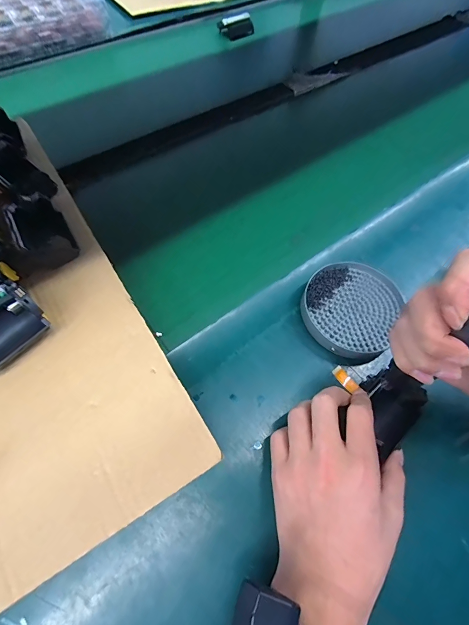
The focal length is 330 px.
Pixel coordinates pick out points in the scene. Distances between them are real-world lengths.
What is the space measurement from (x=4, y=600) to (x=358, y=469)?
24.3 centimetres

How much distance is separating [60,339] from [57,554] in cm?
16.2

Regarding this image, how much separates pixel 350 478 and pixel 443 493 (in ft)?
0.476

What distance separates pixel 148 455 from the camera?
0.254 meters

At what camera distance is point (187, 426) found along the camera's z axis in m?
0.270

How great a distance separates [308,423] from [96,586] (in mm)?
206

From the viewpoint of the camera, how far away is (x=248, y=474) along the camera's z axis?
0.306 meters

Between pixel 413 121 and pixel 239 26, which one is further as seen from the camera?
pixel 239 26

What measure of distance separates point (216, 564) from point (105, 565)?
0.285 feet

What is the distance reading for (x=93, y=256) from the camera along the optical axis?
0.353 meters

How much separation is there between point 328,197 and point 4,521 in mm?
517

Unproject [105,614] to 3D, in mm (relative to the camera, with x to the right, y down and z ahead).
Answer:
(-96, 225, 250)

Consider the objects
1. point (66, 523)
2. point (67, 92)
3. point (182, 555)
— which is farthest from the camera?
point (67, 92)

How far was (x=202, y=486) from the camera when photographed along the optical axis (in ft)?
0.975

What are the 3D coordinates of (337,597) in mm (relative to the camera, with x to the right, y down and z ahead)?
(69, 189, 222)

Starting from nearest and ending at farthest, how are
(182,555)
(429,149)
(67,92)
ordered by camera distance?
(182,555), (429,149), (67,92)

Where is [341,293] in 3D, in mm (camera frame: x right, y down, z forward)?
(125, -22, 391)

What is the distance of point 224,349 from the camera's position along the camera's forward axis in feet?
1.160

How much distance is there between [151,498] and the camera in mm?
239

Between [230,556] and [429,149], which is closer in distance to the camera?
[230,556]

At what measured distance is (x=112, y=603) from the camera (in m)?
0.253

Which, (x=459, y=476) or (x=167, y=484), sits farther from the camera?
(x=459, y=476)

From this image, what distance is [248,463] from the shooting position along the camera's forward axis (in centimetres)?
31.0
